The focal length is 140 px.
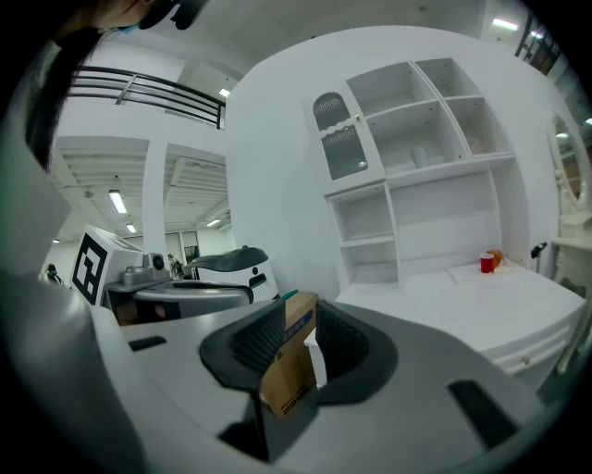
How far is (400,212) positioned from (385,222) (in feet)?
0.350

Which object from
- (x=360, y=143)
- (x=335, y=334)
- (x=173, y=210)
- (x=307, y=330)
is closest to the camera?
(x=335, y=334)

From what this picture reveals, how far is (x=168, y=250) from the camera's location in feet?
15.088

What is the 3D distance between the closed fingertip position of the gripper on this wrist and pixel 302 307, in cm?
77.3

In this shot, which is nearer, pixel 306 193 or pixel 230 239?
pixel 306 193

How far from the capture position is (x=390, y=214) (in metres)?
0.513

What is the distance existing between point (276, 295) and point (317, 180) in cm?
91.2

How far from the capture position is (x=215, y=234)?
17.375 feet

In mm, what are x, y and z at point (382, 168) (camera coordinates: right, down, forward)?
(348, -272, 496)

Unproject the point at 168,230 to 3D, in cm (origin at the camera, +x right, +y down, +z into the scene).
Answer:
(-525.1, -19.2, 448.2)

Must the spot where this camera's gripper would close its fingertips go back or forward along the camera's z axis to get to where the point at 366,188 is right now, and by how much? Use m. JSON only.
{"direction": "forward", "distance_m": 0.457}

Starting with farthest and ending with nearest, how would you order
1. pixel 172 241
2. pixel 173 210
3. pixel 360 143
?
pixel 172 241 > pixel 173 210 > pixel 360 143

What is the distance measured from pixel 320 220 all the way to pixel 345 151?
0.479 m

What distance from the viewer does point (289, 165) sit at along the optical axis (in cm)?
105.8

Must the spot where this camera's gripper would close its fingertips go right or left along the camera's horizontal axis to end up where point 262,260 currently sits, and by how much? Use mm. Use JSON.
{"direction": "left", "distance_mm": 254}

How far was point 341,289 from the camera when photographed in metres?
0.670

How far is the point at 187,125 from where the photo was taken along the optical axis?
46.46 inches

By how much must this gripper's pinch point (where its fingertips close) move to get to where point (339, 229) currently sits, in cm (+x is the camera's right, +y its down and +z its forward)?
(21.9, -8.2, 58.6)

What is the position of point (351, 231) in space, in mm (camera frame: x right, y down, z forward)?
(327, -18, 833)

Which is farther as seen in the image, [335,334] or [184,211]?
[184,211]

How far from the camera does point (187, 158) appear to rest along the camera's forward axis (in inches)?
56.79

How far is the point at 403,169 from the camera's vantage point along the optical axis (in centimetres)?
62.9

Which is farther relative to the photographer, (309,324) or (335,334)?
(309,324)

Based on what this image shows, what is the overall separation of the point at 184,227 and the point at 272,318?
6.486 metres

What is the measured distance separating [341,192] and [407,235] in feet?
1.500

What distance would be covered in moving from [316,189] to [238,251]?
68.2 cm

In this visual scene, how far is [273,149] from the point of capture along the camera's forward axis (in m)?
1.138
